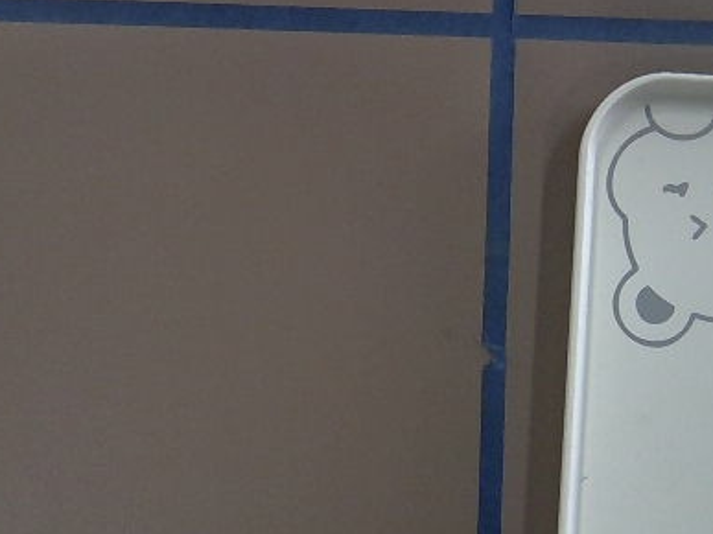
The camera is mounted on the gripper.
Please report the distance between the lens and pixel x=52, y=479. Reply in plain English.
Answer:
Pixel x=52, y=479 has a depth from the camera of 13.8 inches.
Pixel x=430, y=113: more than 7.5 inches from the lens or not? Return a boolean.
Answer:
True
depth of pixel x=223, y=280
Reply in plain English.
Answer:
Seen from the camera, pixel x=223, y=280 lies at a depth of 13.8 inches.
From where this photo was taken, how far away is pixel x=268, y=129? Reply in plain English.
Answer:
Seen from the camera, pixel x=268, y=129 lies at a depth of 13.8 inches.
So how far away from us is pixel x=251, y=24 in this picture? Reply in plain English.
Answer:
Along the camera's viewing axis, pixel x=251, y=24 is 13.7 inches out.
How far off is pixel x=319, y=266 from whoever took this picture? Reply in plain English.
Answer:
In camera coordinates, pixel x=319, y=266 has a depth of 13.9 inches.
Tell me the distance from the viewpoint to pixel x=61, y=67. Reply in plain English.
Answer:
The estimated depth of pixel x=61, y=67 from the camera is 13.7 inches.
